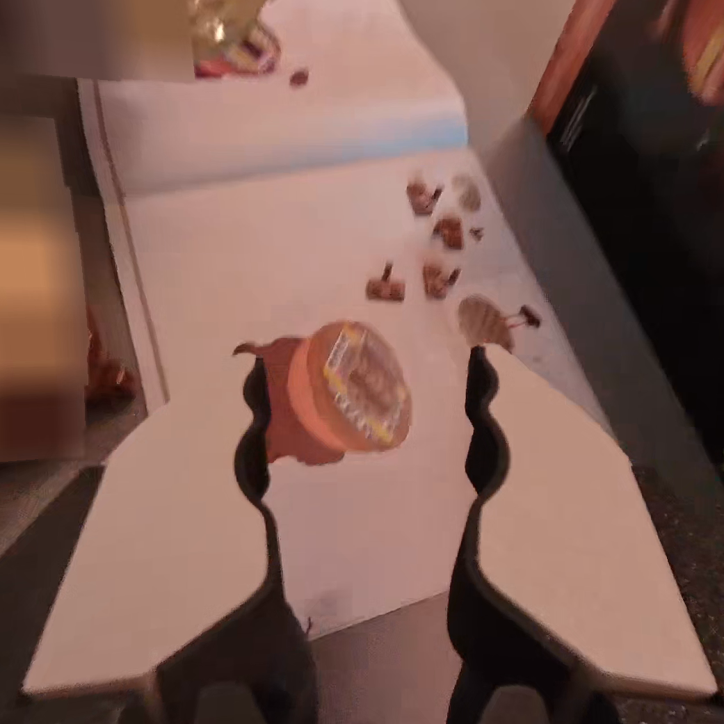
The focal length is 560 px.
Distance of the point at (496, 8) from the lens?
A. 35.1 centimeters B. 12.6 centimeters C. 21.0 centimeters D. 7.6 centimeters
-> A.
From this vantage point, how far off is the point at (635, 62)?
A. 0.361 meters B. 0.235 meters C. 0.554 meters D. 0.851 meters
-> B.
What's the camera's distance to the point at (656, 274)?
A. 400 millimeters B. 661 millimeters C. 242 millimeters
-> C.
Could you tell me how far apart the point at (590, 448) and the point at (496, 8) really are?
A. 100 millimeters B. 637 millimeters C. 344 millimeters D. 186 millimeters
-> C.
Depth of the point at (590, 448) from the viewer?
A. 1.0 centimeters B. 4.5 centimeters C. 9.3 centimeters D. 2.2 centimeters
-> C.
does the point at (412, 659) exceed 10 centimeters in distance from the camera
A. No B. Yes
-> B.
